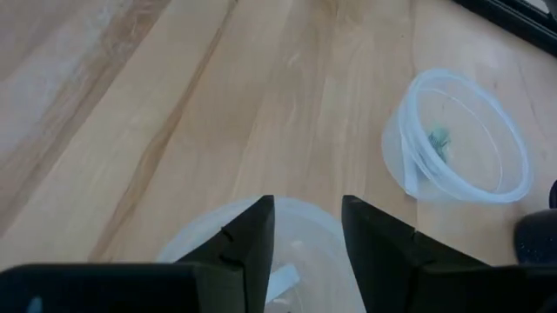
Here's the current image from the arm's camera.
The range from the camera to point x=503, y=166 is 20.7 centimeters.
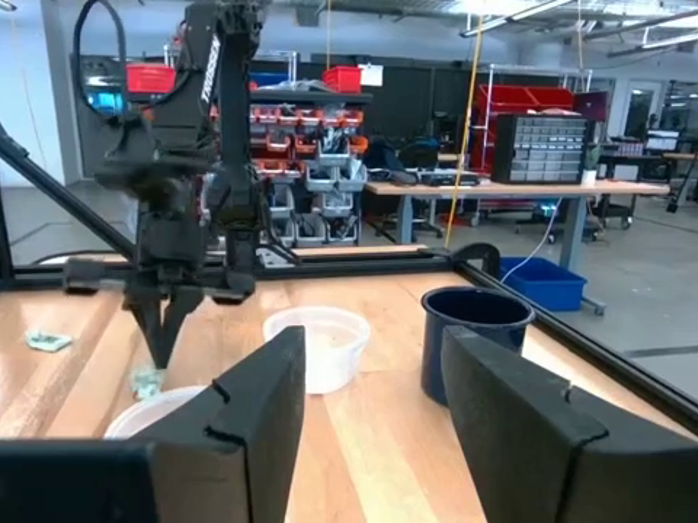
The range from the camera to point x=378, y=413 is 42.1 centimeters.
